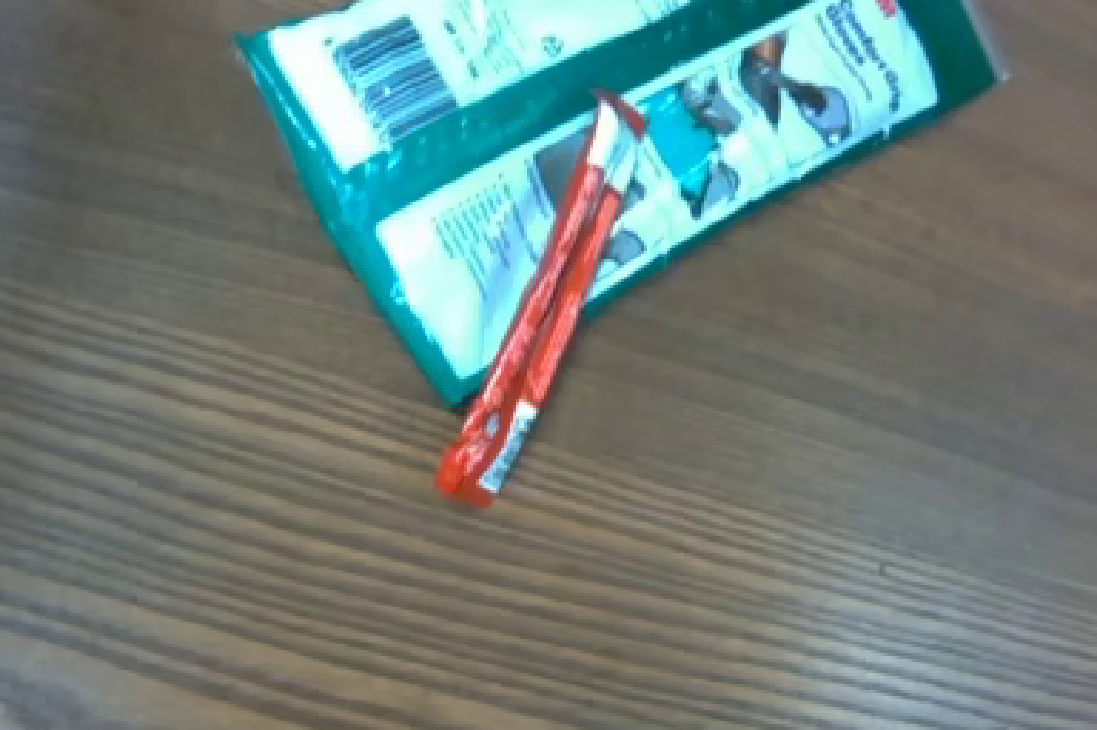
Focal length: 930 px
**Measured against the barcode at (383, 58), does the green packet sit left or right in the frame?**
Right

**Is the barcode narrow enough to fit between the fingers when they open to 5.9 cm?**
Yes

